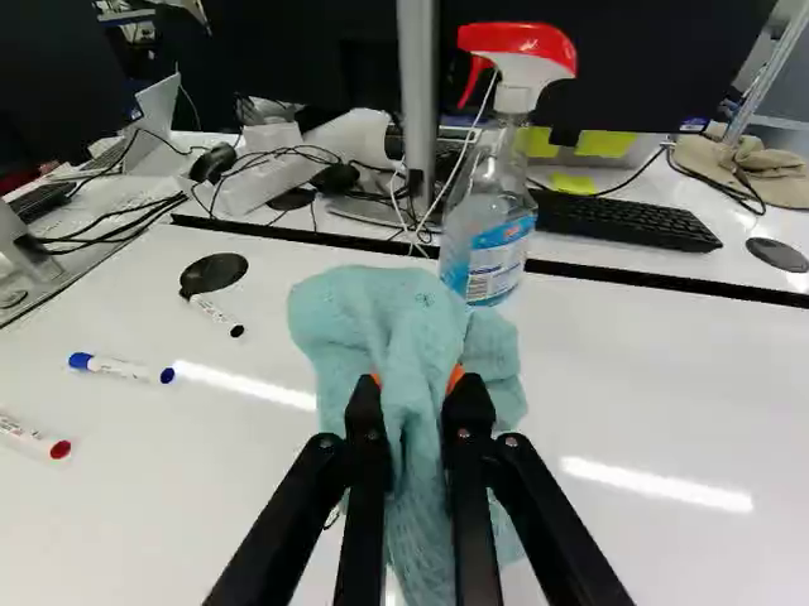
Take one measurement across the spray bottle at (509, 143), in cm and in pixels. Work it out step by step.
Physical span ~ 25.4 cm
Edge pixels: (496, 302), (519, 23)
Span in the image = sqrt((519 - 496)**2 + (302 - 23)**2) = 280 px
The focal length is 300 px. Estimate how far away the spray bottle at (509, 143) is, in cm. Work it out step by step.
Distance = focal length * physical span / span in the image = 300 * 25.4 / 280 = 27.2 cm
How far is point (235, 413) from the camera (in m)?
0.29
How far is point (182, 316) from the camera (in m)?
0.38
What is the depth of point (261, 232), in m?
0.52
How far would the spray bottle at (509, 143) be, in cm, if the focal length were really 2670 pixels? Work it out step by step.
Distance = focal length * physical span / span in the image = 2670 * 25.4 / 280 = 242.2 cm
